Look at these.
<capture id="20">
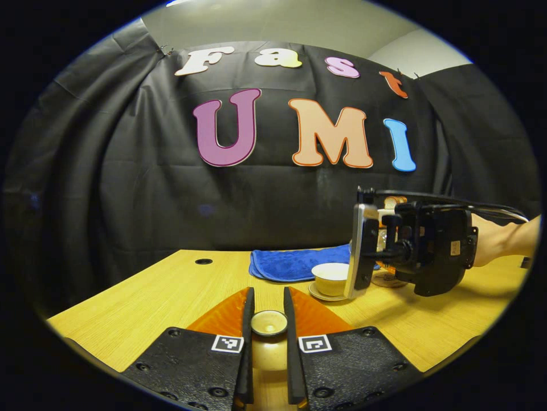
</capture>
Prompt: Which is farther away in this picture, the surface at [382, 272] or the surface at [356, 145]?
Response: The surface at [356, 145] is further.

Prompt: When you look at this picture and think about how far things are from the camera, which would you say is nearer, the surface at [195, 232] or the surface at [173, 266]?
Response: The surface at [173, 266] is the nearer one.

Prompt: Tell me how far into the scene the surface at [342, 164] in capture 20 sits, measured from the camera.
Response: The camera is 25.0 in from the surface at [342, 164] in capture 20.

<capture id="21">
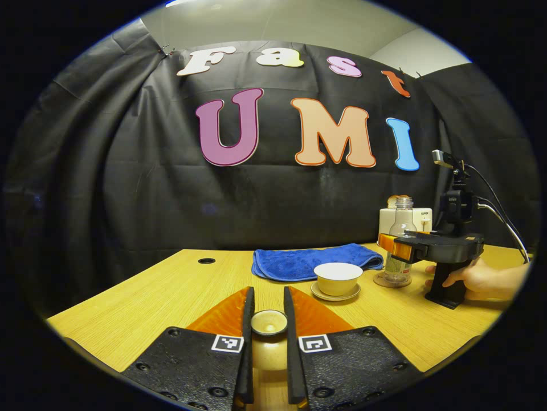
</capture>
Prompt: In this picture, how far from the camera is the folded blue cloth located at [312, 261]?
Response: Maybe 16.1 in.

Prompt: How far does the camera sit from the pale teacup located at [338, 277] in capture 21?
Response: The camera is 10.5 in from the pale teacup located at [338, 277] in capture 21.

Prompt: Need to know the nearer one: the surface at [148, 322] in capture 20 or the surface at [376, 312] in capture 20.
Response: The surface at [148, 322] in capture 20 is closer.

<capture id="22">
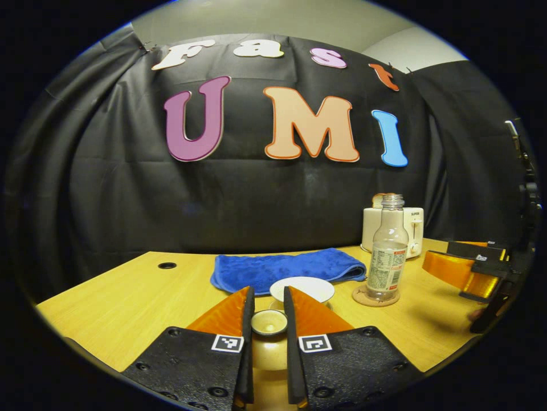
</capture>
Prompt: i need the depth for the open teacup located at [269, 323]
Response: Looks like 4.0 in.

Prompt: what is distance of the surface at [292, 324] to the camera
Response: 3.5 in, roughly.

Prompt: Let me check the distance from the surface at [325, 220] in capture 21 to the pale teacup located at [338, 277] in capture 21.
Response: I get 15.4 in.

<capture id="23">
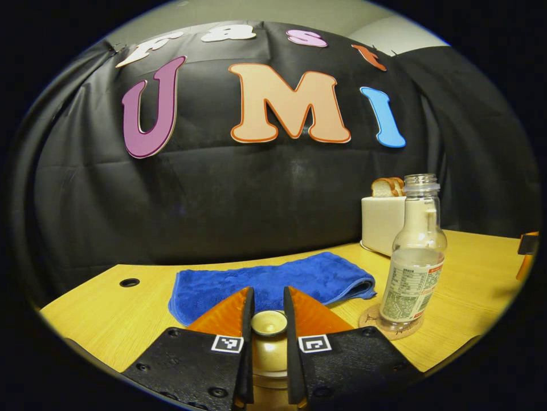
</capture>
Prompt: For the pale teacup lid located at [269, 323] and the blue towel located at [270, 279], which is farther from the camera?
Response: Farther: the blue towel

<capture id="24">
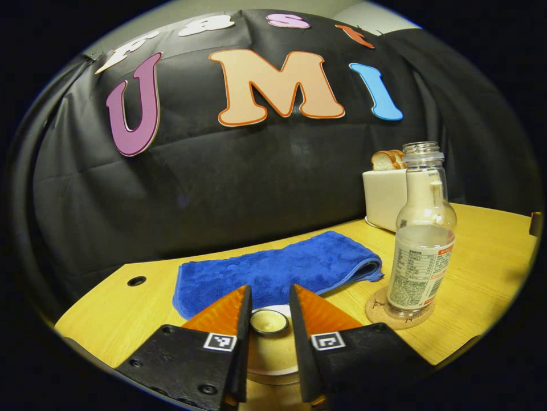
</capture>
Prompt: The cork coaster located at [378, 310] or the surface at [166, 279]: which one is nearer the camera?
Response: That's the cork coaster located at [378, 310].

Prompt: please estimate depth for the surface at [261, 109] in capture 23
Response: Maybe 16.4 in.

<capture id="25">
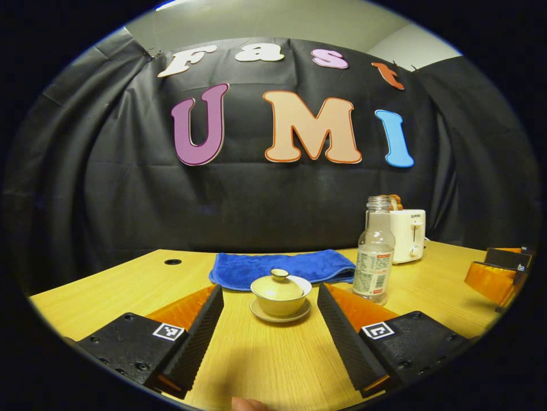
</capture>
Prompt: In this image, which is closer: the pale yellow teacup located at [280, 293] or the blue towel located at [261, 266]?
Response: Pretty sure it's the pale yellow teacup.

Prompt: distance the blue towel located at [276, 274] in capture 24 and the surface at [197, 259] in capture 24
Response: Approximately 10.6 in.

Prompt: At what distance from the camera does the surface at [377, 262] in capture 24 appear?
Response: The depth is 8.9 in.

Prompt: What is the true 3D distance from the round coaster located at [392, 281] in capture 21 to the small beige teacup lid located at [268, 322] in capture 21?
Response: About 12.5 in apart.

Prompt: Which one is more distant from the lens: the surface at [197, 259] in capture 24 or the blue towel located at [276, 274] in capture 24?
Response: The surface at [197, 259] in capture 24 sits farther back.

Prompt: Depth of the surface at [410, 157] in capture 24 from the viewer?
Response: Its depth is about 4.7 in.

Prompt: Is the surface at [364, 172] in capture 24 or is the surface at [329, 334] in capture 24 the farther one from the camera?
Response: That's the surface at [364, 172] in capture 24.

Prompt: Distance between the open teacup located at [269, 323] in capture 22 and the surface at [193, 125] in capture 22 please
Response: Around 24.5 in.

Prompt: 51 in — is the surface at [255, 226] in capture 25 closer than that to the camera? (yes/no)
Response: yes

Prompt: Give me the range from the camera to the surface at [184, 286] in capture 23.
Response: About 10.0 in.

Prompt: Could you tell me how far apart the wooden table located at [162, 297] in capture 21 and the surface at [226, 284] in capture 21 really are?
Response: Close to 5.5 in.

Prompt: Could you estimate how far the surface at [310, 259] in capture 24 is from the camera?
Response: The depth is 10.9 in.

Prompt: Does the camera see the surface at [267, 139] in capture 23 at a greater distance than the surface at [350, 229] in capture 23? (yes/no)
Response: no

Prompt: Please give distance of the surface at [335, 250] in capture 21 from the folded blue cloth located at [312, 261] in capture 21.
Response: roughly 4.9 in

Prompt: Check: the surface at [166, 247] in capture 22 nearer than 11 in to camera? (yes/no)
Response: no

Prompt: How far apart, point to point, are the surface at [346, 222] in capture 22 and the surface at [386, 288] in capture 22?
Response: Roughly 15.7 in in a straight line.

